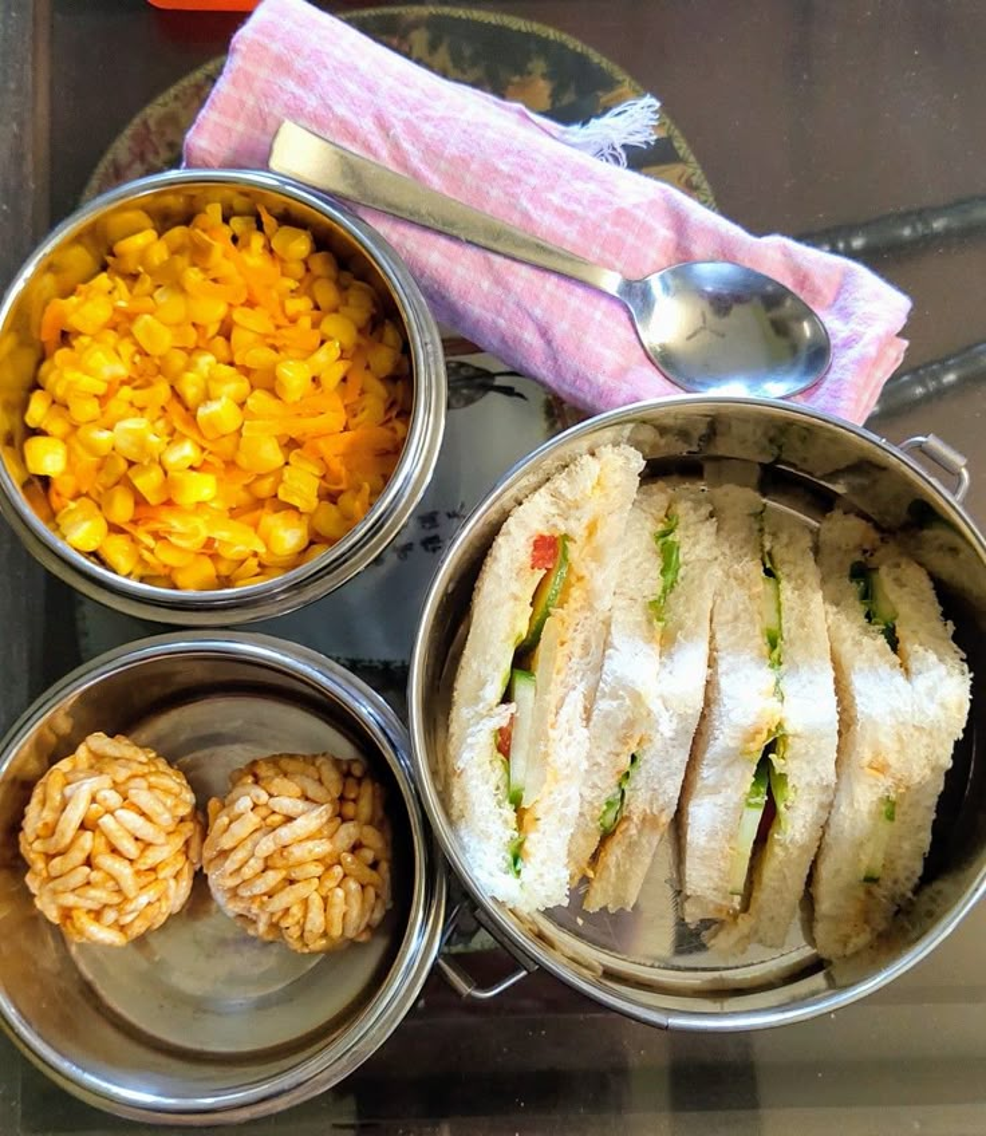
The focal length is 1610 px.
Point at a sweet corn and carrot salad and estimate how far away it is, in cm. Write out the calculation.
Pixel: (215, 402)
Edges: (56, 528), (367, 284)
Span in pixels = √((367 − 56)² + (528 − 284)²) = 395 px
Physical span ≈ 11.2 cm
Depth = focal length × physical span / span in pixels = 1610 × 11.2 / 395 = 45.7 cm
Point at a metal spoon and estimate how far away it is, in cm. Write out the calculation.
Pixel: (662, 307)
Edges: (272, 146), (827, 367)
Span in pixels = √((827 − 272)² + (367 − 146)²) = 597 px
Physical span ≈ 17.3 cm
Depth = focal length × physical span / span in pixels = 1610 × 17.3 / 597 = 46.7 cm
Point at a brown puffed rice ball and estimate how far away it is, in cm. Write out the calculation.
Pixel: (111, 841)
Edges: (101, 941), (122, 737)
Span in pixels = √((122 − 101)² + (941 − 737)²) = 205 px
Physical span ≈ 5.6 cm
Depth = focal length × physical span / span in pixels = 1610 × 5.6 / 205 = 44.0 cm
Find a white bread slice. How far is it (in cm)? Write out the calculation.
Pixel: (557, 691)
Edges: (493, 892), (578, 458)
Span in pixels = √((578 − 493)² + (892 − 458)²) = 442 px
Physical span ≈ 11.9 cm
Depth = focal length × physical span / span in pixels = 1610 × 11.9 / 442 = 43.3 cm
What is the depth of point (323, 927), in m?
0.445
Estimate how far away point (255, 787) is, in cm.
45.1
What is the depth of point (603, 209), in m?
0.467
